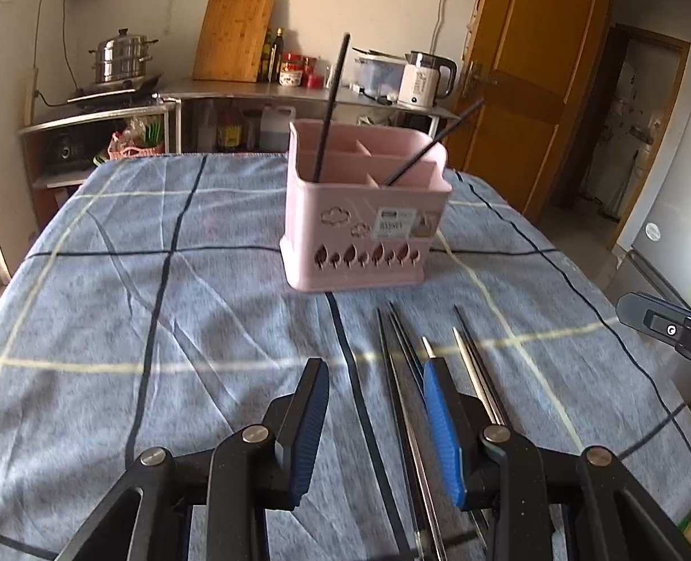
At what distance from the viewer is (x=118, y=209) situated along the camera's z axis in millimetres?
397

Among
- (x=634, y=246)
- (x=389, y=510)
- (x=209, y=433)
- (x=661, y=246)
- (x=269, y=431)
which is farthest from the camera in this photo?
(x=634, y=246)

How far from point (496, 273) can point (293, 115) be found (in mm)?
1347

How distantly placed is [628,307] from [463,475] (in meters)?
0.163

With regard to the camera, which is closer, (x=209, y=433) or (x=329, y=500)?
(x=329, y=500)

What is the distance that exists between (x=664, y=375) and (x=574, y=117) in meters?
1.761

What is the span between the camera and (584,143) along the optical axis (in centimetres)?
250.5

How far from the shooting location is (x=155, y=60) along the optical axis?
3.957 ft

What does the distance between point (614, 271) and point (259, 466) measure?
113.11 inches

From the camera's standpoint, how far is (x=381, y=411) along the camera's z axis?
0.239m

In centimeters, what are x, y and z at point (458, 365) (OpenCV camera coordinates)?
(9.6, 7.3, 28.1)

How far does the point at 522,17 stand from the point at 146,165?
1.582m

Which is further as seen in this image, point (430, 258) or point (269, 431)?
point (430, 258)

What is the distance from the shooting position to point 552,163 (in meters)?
1.620

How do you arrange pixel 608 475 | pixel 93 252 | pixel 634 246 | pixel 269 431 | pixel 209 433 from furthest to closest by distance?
pixel 634 246 → pixel 93 252 → pixel 209 433 → pixel 269 431 → pixel 608 475

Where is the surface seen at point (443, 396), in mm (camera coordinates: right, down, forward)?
(27, 33, 91)

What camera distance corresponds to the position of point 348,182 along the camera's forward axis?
0.319 metres

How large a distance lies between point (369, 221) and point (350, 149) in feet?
0.313

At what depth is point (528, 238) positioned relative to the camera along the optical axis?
49.2 cm

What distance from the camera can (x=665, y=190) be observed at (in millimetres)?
649

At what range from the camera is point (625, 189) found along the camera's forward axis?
297.1 centimetres

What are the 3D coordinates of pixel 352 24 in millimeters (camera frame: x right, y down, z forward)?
(3, -1207, 1318)

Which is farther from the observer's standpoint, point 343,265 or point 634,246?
point 634,246
